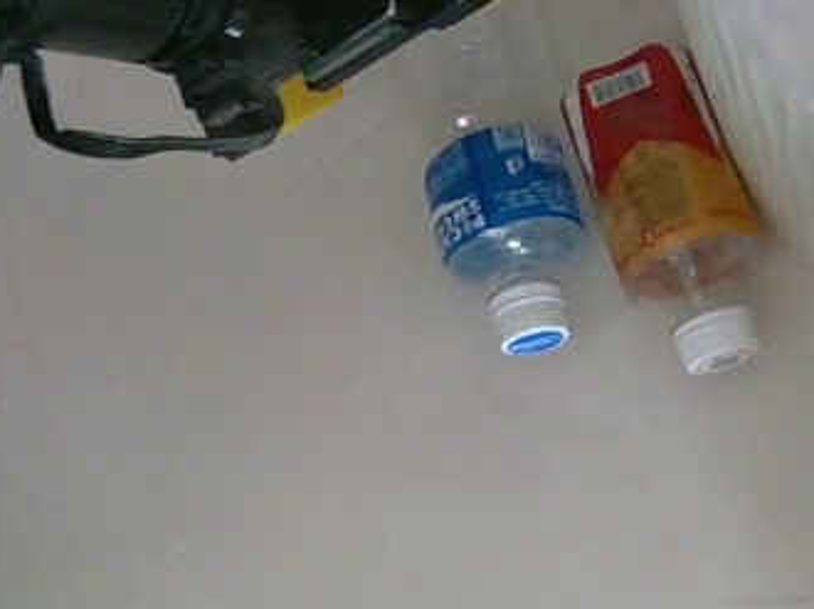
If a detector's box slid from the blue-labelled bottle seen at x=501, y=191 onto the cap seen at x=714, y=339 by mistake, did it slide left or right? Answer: Right.
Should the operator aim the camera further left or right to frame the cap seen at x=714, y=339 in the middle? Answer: Right.
